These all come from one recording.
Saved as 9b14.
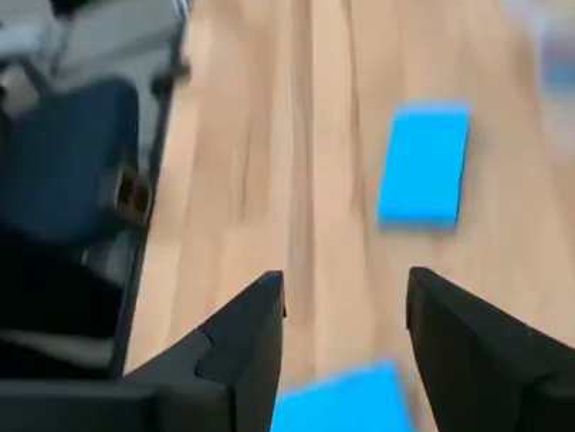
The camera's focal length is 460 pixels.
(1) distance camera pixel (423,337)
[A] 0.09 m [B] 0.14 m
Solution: A
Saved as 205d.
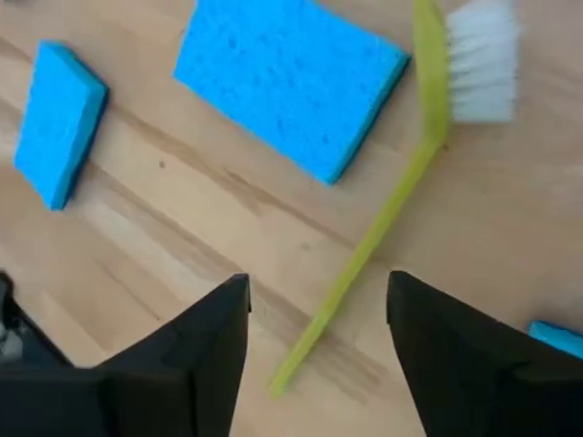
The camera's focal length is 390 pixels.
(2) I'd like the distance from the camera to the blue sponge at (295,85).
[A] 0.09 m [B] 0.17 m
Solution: B
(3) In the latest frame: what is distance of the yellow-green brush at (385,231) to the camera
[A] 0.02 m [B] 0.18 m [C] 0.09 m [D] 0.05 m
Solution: B
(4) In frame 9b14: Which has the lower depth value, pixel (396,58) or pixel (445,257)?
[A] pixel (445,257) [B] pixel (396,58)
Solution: A
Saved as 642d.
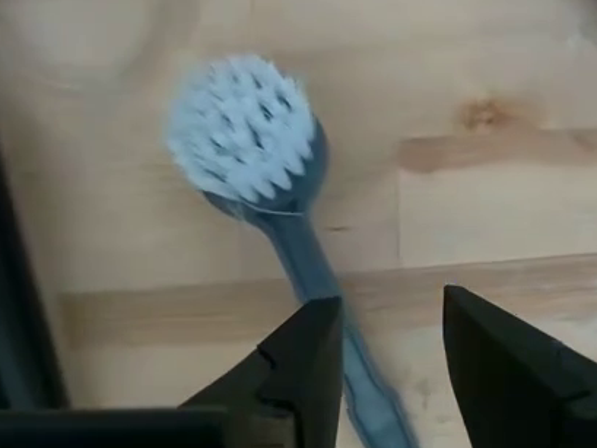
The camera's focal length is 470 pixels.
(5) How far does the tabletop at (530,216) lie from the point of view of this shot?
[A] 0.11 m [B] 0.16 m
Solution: B
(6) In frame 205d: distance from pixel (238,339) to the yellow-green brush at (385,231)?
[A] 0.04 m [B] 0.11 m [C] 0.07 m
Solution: B
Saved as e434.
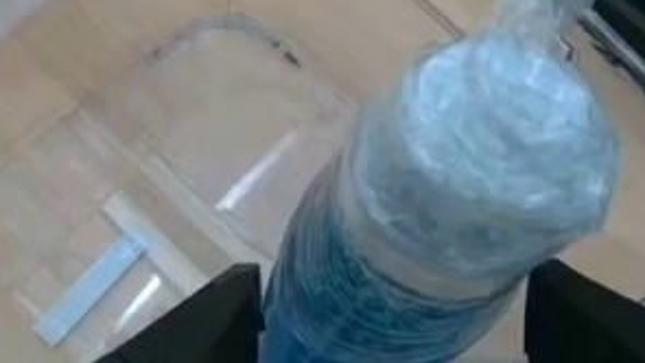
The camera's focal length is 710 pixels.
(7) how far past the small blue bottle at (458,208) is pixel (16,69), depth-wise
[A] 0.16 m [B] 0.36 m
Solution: A
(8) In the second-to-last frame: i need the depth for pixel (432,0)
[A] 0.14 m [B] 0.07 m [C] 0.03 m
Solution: A
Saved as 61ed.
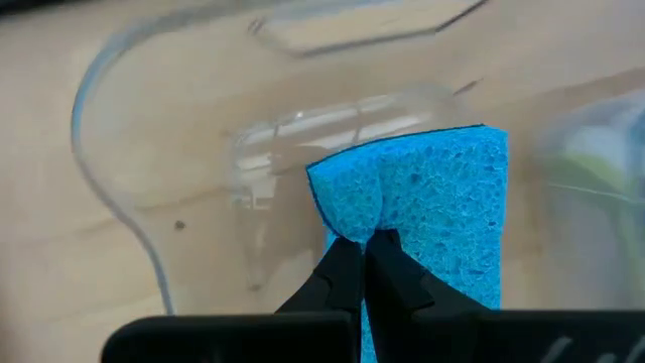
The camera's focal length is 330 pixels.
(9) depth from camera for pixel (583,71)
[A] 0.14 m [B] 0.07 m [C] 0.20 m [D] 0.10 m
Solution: C
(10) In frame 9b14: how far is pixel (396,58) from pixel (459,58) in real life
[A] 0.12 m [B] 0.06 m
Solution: B
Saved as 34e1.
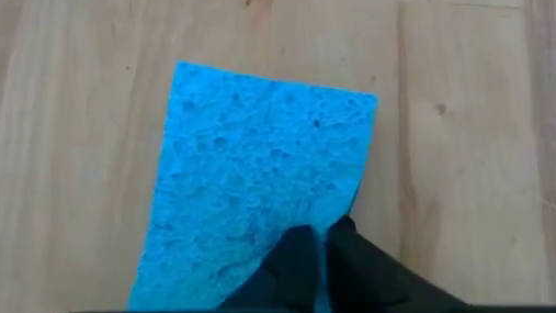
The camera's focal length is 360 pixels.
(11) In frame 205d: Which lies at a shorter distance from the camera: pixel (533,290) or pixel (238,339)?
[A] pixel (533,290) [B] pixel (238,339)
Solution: B
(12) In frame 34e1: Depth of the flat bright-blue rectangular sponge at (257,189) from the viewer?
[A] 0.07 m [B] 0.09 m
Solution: B
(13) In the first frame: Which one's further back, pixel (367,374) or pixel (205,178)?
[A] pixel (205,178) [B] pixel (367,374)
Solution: A
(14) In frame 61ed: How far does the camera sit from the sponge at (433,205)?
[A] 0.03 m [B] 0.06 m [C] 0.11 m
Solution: C
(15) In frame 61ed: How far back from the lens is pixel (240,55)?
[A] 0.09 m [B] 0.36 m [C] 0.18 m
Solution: C
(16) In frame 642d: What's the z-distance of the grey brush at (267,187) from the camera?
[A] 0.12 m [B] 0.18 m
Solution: A
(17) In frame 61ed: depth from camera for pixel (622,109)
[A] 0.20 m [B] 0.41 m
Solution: A
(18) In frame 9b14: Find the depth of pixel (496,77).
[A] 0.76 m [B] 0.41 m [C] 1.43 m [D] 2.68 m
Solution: B
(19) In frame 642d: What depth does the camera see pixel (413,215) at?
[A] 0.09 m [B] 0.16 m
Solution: B
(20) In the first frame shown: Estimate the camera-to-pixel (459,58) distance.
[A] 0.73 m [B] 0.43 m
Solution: B
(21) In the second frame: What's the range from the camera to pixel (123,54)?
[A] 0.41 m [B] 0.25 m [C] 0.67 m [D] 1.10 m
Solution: B
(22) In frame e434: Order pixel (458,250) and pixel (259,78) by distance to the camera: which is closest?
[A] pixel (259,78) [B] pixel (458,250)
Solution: B
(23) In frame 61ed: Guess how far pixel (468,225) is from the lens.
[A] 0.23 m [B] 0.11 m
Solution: B
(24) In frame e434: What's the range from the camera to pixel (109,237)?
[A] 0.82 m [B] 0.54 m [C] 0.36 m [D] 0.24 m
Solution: D
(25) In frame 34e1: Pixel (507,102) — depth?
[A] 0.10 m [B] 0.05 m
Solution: A
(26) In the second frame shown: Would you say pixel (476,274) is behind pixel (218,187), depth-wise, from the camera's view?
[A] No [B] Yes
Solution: A
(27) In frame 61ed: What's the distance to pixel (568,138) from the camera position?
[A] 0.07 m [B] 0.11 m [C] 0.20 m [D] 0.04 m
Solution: C
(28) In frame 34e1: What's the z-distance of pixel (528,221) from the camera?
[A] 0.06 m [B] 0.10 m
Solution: B
